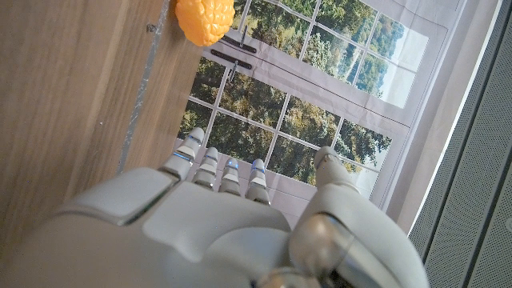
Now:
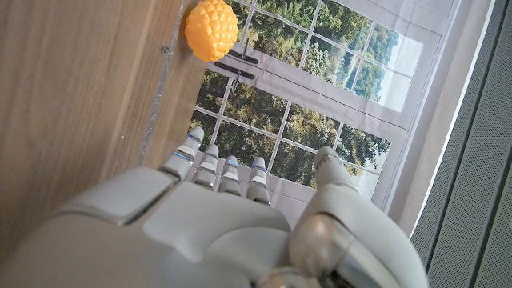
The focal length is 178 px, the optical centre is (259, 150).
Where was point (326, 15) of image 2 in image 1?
[329, 4]
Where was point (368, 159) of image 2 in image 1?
[368, 156]
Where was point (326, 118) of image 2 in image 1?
[326, 113]
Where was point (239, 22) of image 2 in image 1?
[237, 7]
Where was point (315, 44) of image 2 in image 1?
[317, 34]
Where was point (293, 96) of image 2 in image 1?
[292, 88]
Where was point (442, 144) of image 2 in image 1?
[444, 142]
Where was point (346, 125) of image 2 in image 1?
[346, 120]
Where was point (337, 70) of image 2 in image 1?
[339, 62]
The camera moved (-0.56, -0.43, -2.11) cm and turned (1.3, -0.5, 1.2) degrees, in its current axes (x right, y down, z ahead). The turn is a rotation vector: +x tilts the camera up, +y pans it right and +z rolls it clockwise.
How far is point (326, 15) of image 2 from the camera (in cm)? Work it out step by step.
In image 1: (329, 4)
Lens distortion: small, but non-square pixels can throw off triangulation
Estimated depth ≈ 57.8 cm
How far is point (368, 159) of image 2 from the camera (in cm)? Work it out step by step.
In image 1: (368, 156)
Lens distortion: small
With the camera's turn undone = (368, 156) rotated by (-1.3, 0.5, -1.2) degrees = (370, 158)
Disparity in x = 370 - 368 = 2 px, too small to triangulate
Estimated depth ≈ 63.1 cm
